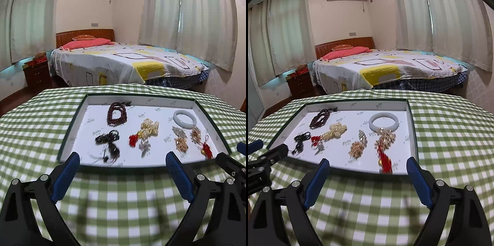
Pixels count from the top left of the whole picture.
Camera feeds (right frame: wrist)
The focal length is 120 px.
camera range to the shallow white tray near 295,131 - 28.9 cm
shallower of the bed near 390,68 and the red charm near 315,140 - the red charm
the surface at 385,100 vs the surface at 385,183 depth delta - 14.3 cm
the red tassel near 385,161 distance to camera - 17.7 cm
closer one (the surface at 303,189, the surface at 349,43) - the surface at 303,189
the surface at 308,39 distance to camera - 155.0 cm
